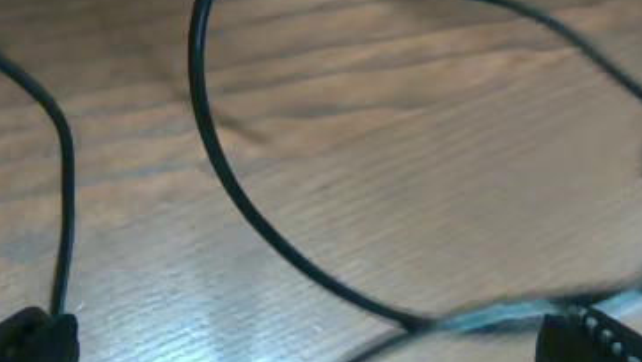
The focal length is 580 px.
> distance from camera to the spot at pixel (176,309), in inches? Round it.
9
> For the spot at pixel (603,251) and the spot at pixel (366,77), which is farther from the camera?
spot at pixel (603,251)
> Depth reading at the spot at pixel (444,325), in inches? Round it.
11
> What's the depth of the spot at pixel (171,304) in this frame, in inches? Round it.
9
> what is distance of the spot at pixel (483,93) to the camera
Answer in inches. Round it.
11
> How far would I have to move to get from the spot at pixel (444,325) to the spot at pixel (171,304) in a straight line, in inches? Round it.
5
